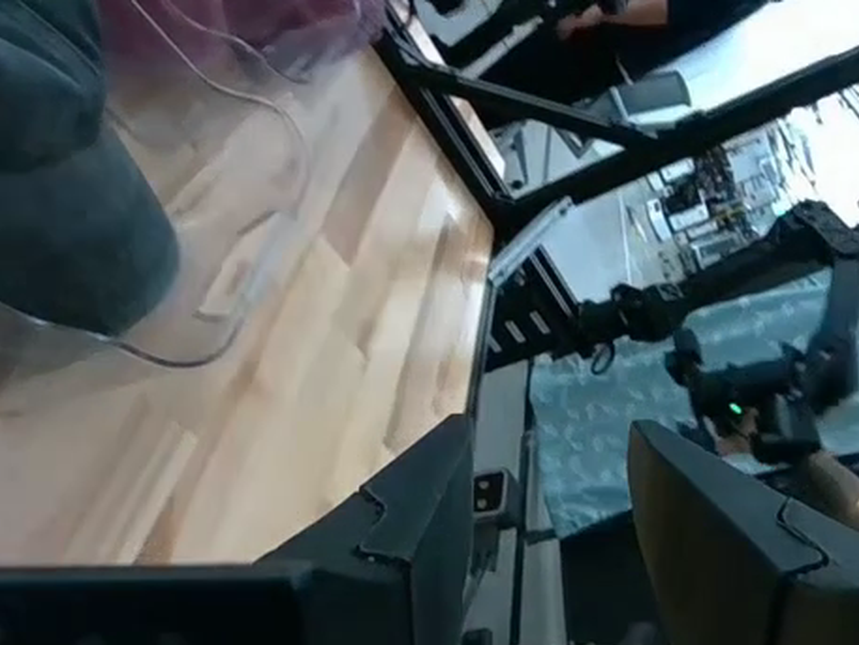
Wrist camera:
<question>How far off is the grey hat near (38, 219) from the hand's fingertips? Answer in a sentence.</question>
<answer>The grey hat near (38, 219) lies roughly 9.4 inches from the fingertips.</answer>
